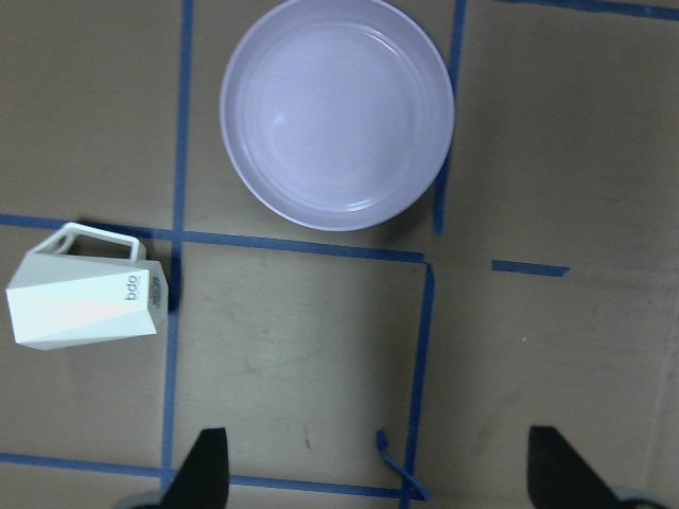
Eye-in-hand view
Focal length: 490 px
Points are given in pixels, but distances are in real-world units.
Prompt: how far apart pixel (502, 213) and pixel (663, 135)
Response: about 16.4 cm

Prompt: Find the distance between pixel (82, 312) and the camera.
Response: about 39.8 cm

Prompt: Need depth of pixel (509, 150) from the camera.
Response: about 45.1 cm

